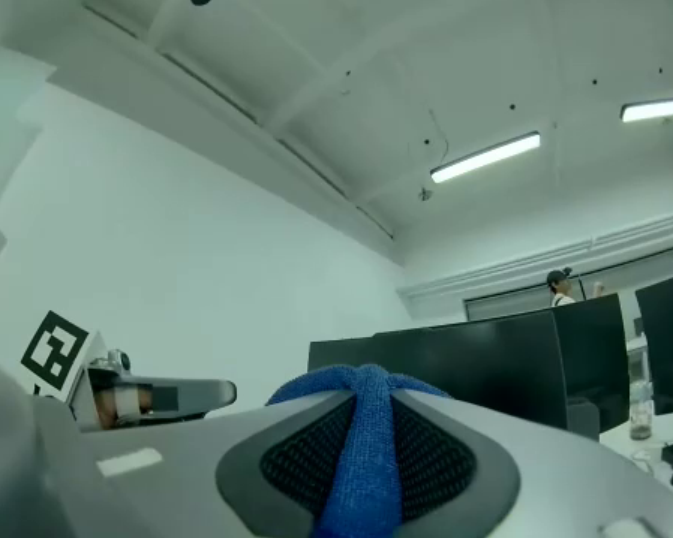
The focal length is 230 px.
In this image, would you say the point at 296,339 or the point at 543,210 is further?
the point at 543,210

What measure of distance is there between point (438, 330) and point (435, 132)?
2697 millimetres

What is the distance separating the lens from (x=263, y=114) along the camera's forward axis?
2.223 metres

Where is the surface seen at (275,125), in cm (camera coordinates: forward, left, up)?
(222.1, 69.5, 152.2)

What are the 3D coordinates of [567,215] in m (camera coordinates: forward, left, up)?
(1.998, -2.954, 0.759)

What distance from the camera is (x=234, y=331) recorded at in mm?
1386

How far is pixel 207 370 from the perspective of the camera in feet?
3.872

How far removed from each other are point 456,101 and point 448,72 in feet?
1.098

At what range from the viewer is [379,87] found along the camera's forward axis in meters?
1.876

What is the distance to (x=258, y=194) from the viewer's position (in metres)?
1.875

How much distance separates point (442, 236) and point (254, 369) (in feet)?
10.296

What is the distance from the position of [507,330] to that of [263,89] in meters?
2.744

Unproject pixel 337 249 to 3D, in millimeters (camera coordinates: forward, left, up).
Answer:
(2487, -13, 214)

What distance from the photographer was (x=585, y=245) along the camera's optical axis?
5.491 feet

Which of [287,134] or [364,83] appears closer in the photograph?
[364,83]

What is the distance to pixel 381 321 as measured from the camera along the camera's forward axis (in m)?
2.690

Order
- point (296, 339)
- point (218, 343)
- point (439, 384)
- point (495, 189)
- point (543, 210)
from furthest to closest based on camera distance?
point (495, 189) > point (543, 210) > point (296, 339) > point (218, 343) > point (439, 384)

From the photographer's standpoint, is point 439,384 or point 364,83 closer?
point 439,384

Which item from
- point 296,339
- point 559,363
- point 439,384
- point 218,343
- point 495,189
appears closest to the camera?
point 559,363

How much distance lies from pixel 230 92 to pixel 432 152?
7.809 feet

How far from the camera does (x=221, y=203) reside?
1.579 meters

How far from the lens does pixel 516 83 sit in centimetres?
144.4

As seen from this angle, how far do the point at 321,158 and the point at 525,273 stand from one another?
3057 mm
